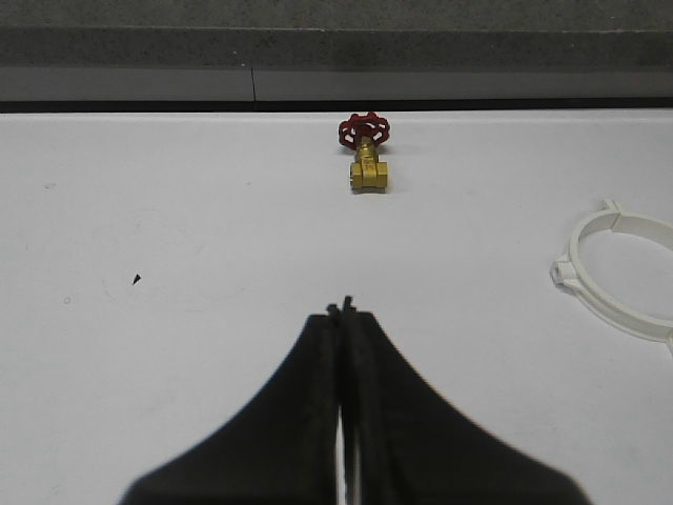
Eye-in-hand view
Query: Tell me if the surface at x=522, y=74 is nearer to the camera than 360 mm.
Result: no
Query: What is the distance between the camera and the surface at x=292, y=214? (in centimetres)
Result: 47.2 cm
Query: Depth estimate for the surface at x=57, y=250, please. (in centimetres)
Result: 43.3 cm
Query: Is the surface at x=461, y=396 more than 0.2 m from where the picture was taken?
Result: yes
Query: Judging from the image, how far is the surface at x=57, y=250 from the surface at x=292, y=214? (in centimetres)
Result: 19.9 cm
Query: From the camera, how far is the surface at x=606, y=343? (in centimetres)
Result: 38.7 cm
